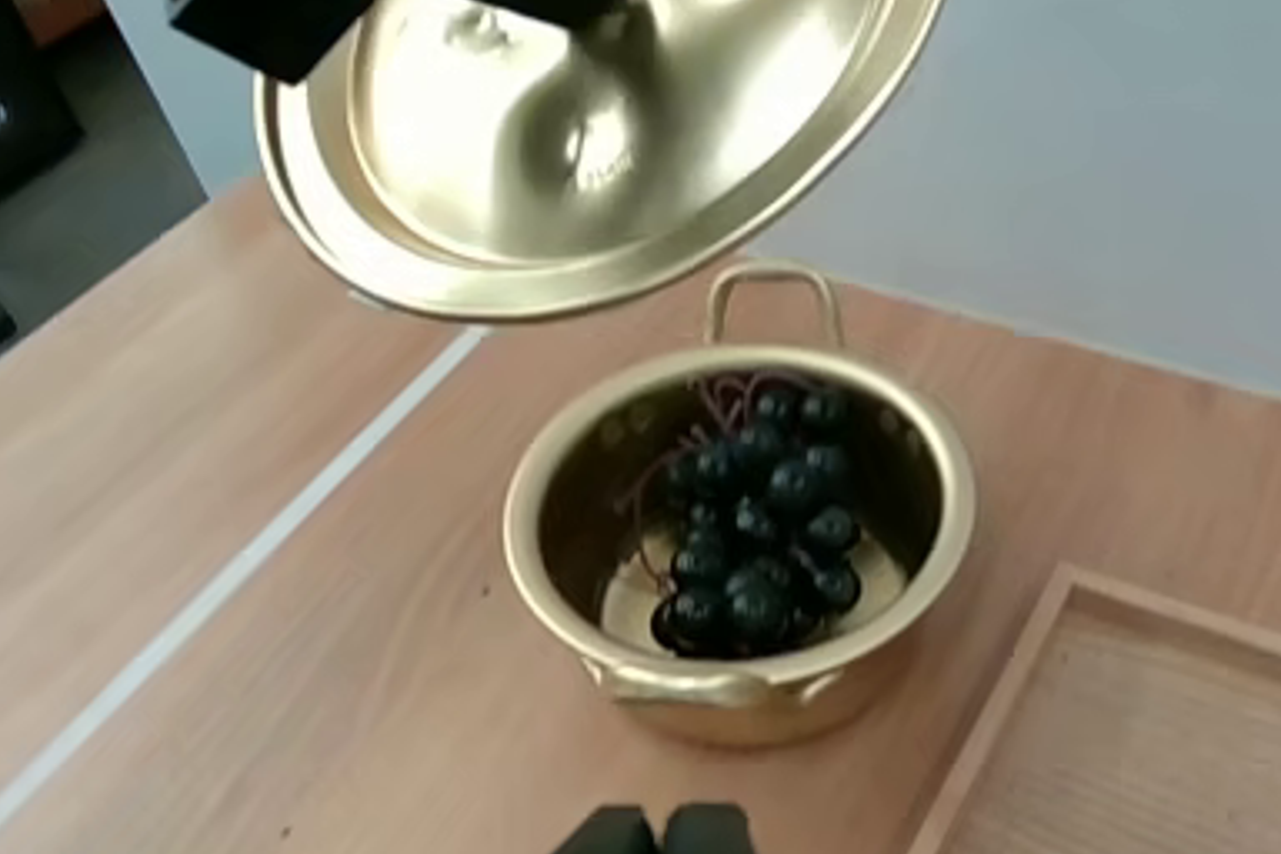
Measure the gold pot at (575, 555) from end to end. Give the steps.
True size ≈ 15.7 cm
Edge pixels: (618, 378), (887, 680)
Size in the image = √((887 - 618)² + (680 - 378)²) = 404 px
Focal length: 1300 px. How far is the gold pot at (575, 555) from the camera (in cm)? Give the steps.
Depth = focal length · true size / size in the image = 1300 · 15.7 / 404 = 50.5 cm
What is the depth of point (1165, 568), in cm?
51.1
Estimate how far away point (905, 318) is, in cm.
62.7
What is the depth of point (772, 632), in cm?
45.0
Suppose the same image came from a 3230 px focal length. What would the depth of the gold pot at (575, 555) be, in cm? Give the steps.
Depth = focal length · true size / size in the image = 3230 · 15.7 / 404 = 125.5 cm
